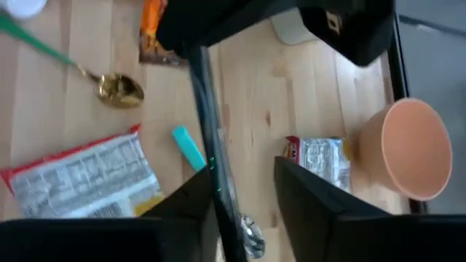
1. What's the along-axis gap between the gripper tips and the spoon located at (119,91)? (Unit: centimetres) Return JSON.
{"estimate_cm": 17.2}
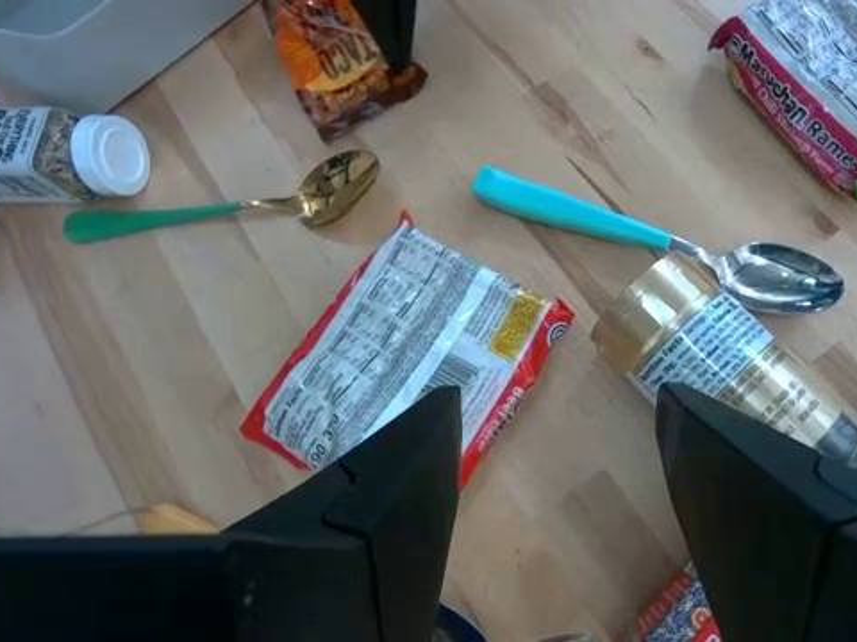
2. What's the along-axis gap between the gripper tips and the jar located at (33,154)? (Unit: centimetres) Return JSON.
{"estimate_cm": 23.0}
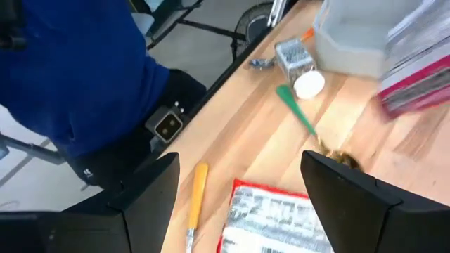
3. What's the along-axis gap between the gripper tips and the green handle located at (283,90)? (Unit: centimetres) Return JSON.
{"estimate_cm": 28.8}
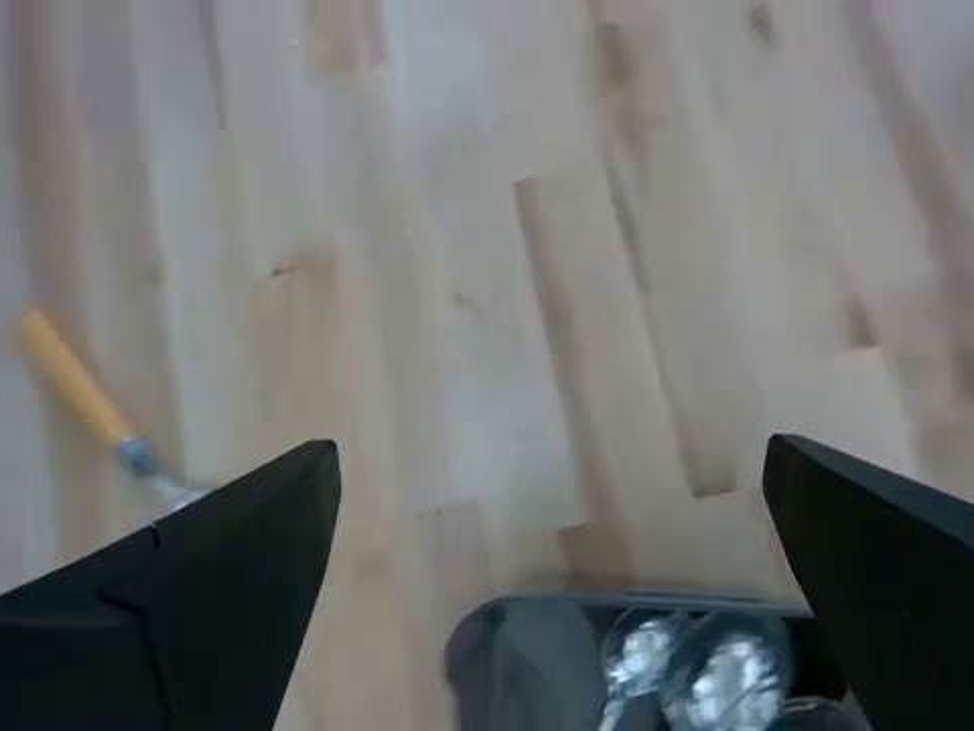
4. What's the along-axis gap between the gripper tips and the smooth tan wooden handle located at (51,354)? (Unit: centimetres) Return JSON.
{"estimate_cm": 20.5}
